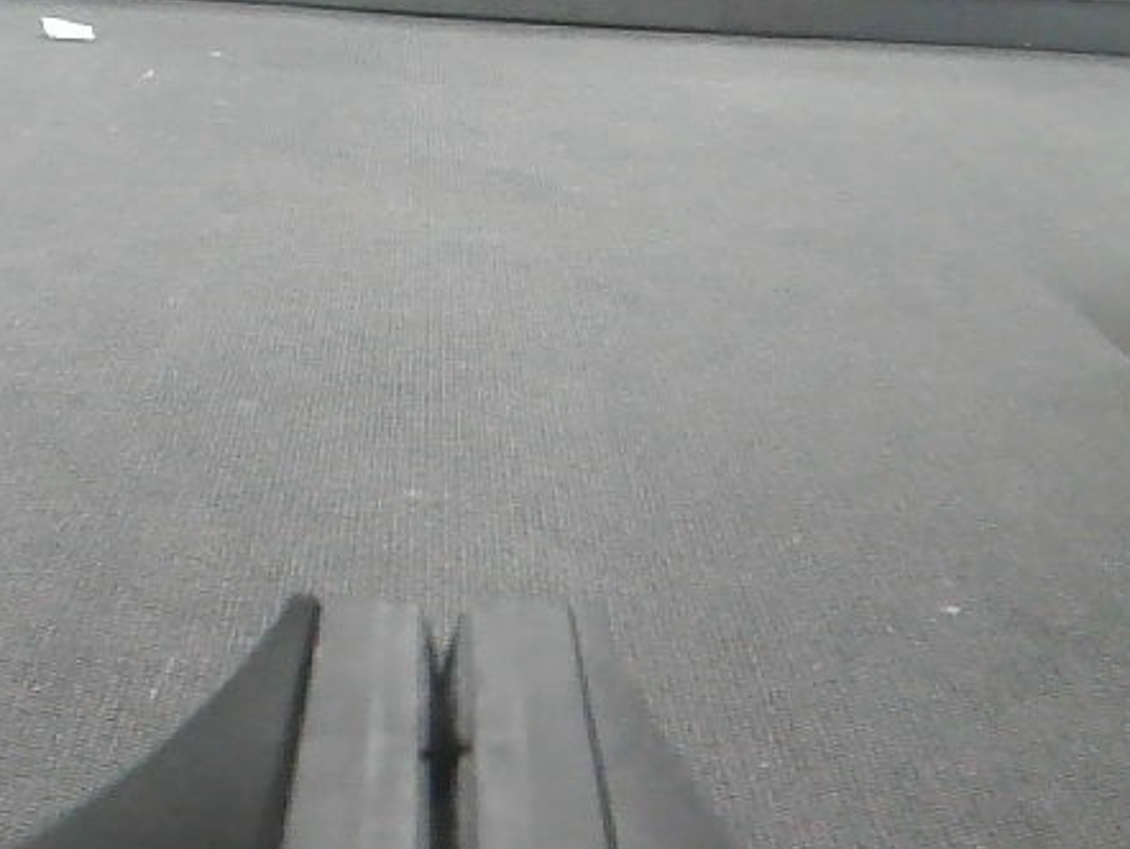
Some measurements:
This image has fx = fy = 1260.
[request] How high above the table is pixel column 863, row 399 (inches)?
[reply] It's 0.0in up.
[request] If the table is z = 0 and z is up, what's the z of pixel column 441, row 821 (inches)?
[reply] Its height is 5.2in.
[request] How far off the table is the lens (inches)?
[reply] The camera is at 7.9in.
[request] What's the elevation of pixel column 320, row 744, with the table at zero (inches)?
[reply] It's 5.2in up.
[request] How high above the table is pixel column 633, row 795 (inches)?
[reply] It's 5.3in up.
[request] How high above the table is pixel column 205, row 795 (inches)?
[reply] It's 5.4in up.
